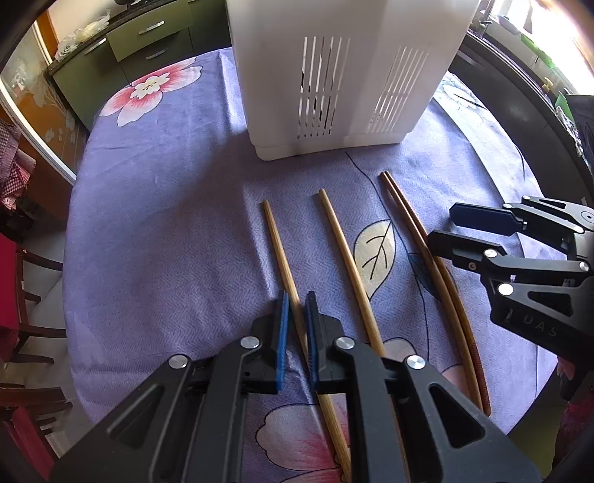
**Question:** The purple floral tablecloth seen at x=167, y=230 is how far from the tall white slotted utensil holder seen at x=334, y=74?
**Answer:** 145 mm

**Question:** Tell me how far into the scene the purple floral tablecloth seen at x=167, y=230 sits, measured from the camera.
**Answer:** 142 mm

**Question:** If I'm looking through this camera, how far away is the tall white slotted utensil holder seen at x=334, y=74?
**Answer:** 98 mm

**Question:** Let me know the depth of point x=169, y=214.
**Answer:** 146 mm

**Question:** Compute the depth of point x=229, y=209 in camera coordinates.
**Answer:** 148 mm

**Question:** What distance is point x=428, y=193 from the camera at?
**Answer:** 161 mm

**Question:** Of point x=325, y=169 and point x=373, y=344, which one is farther from the camera?
**Answer:** point x=325, y=169

